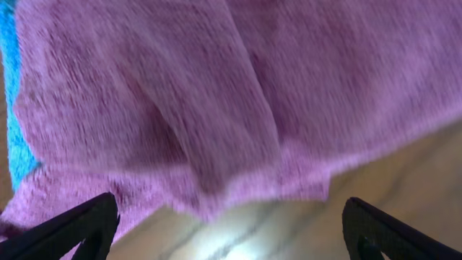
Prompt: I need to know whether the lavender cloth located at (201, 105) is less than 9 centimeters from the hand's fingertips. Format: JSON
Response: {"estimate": true}

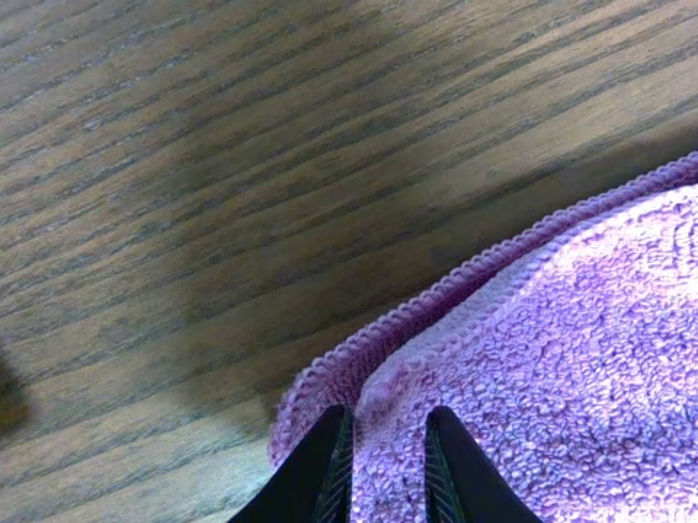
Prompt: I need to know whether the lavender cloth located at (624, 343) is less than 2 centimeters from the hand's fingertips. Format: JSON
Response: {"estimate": false}

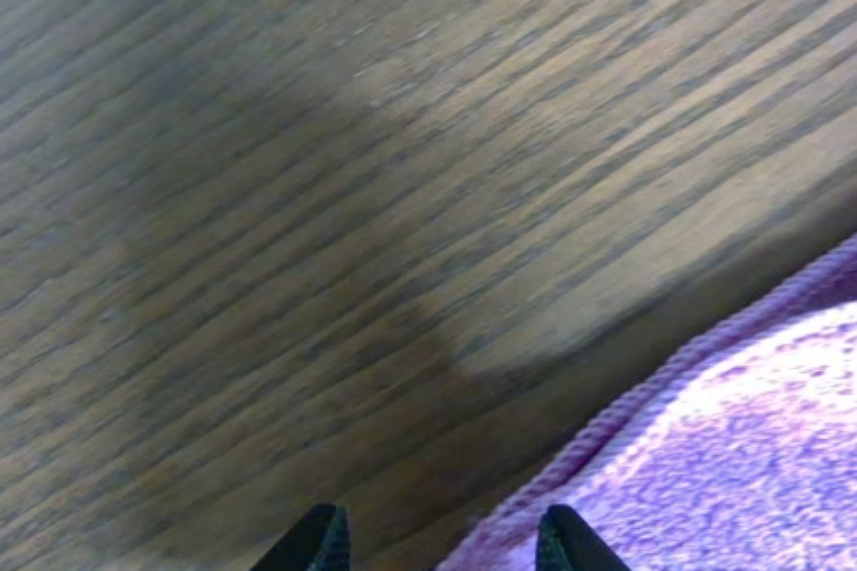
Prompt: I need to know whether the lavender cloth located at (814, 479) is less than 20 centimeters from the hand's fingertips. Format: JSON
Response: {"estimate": true}

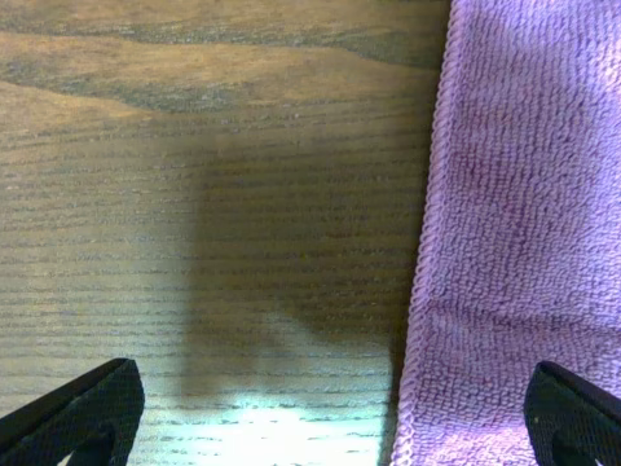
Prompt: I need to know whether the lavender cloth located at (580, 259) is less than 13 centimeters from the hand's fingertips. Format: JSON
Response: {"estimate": true}

